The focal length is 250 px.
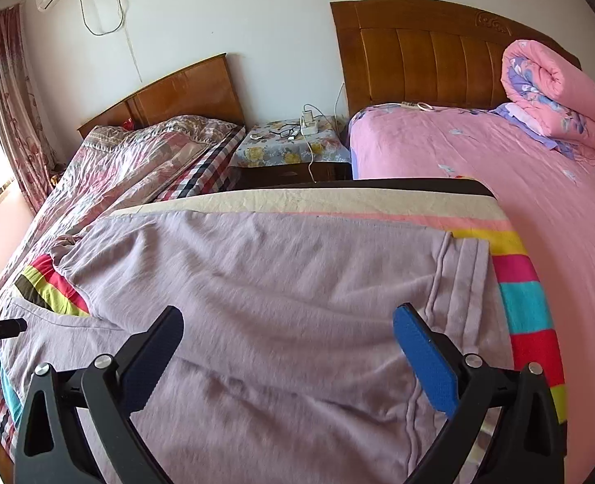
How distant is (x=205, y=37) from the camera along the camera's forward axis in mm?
1005

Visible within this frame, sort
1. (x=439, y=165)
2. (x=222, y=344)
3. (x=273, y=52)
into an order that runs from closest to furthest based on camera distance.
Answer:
1. (x=222, y=344)
2. (x=439, y=165)
3. (x=273, y=52)

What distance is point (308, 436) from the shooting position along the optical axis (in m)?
0.15

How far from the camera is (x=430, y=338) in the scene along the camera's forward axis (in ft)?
0.26

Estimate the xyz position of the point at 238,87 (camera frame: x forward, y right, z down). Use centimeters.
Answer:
(123.4, -33.4, -88.8)

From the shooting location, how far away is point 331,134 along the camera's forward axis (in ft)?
3.50

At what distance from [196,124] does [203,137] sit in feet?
0.42

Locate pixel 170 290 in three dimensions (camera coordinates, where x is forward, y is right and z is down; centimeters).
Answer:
(27.3, -15.2, 5.9)

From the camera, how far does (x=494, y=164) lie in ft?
1.82

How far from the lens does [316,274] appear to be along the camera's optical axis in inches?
10.83

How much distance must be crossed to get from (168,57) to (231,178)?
36.72 inches

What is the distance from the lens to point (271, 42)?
102.9 cm

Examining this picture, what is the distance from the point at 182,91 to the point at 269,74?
539 mm

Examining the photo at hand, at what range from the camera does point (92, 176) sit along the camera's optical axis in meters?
1.19

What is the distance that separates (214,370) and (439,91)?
1352 mm

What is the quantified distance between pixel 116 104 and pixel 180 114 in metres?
0.58

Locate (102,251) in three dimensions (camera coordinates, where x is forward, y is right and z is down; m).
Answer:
(0.363, -0.357, 0.019)

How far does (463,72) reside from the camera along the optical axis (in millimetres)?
826

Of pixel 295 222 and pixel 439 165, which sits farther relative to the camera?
pixel 439 165

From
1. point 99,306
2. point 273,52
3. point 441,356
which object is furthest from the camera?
point 273,52

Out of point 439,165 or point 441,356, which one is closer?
point 441,356

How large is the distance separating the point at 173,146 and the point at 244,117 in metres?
0.48

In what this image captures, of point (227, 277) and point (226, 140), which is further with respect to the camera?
point (226, 140)
